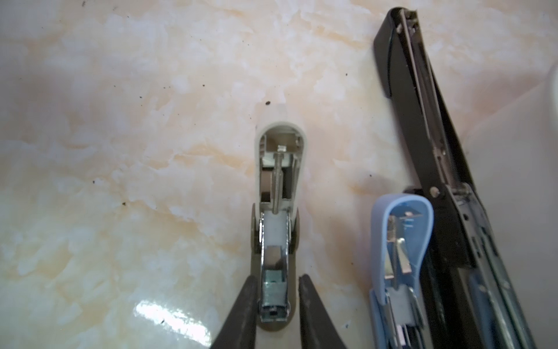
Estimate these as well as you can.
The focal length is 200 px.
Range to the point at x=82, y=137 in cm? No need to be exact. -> 14cm
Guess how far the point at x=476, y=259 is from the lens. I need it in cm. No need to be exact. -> 10cm
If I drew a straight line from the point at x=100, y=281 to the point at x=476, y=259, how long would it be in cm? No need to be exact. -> 21cm
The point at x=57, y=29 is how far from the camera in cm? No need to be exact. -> 16cm
